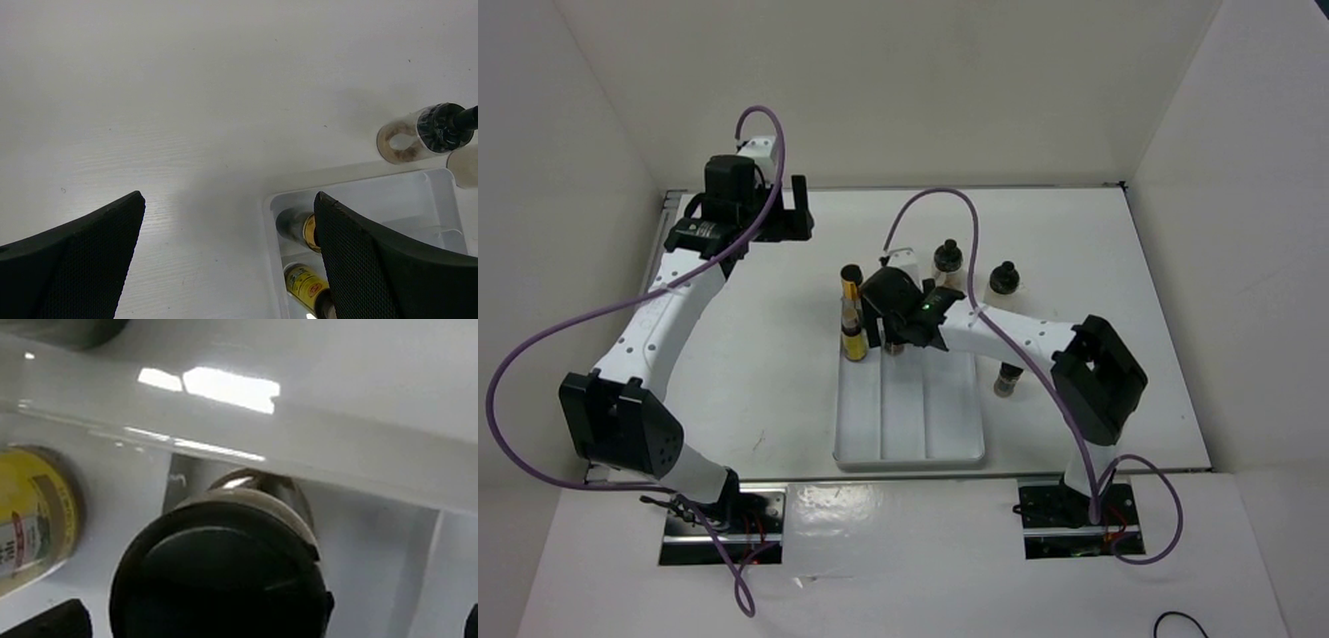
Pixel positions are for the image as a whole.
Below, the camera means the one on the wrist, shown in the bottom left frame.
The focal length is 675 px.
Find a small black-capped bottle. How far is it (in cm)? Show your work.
Location: (222, 605)
Edge pixels: (111, 630), (320, 570)
Apparent span = sqrt((320 - 111)**2 + (630 - 570)**2) = 217 px
Real span ~ 4.0 cm
Distance from the camera = focal length * real span / apparent span = 675 * 4.0 / 217 = 12.4 cm
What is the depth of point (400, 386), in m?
0.220
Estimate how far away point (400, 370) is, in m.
0.219
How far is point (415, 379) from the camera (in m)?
0.220
